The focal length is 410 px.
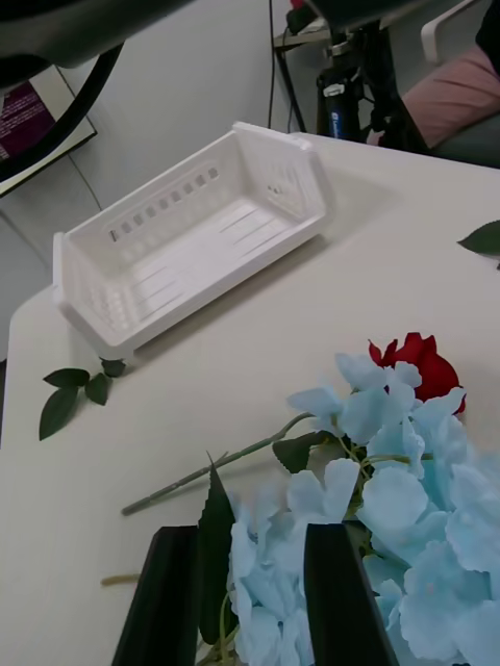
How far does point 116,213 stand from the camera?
683 mm

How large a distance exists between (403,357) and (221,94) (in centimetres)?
221.4

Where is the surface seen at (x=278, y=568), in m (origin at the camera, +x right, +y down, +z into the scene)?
(0.017, 0.119, 0.205)

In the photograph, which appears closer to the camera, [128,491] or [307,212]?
[128,491]

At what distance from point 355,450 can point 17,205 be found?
217.8cm

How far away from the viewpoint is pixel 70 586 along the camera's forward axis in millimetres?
351

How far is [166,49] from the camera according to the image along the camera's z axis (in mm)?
1904

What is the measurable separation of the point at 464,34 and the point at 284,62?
1.084 m

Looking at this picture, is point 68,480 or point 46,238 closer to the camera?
point 68,480

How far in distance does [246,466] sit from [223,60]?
7.352 feet

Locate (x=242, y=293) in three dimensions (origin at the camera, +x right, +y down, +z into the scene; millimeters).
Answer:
(-3, -54, 549)

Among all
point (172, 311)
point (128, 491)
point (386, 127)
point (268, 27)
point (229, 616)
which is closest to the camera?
point (229, 616)

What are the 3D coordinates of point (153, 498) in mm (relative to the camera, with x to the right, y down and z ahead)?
(-84, 153, 378)

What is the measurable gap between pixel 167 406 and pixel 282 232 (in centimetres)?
31.0

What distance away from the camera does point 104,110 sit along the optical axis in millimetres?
1920

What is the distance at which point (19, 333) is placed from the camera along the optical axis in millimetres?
766

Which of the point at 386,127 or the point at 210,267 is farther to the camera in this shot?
the point at 386,127

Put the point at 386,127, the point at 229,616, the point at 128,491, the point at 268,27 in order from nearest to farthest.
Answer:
the point at 229,616
the point at 128,491
the point at 386,127
the point at 268,27

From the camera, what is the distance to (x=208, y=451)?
392mm

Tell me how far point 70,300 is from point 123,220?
0.249m

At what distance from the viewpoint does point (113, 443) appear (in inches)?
17.87

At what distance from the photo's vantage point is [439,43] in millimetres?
1204

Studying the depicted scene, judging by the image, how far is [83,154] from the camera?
77.71 inches
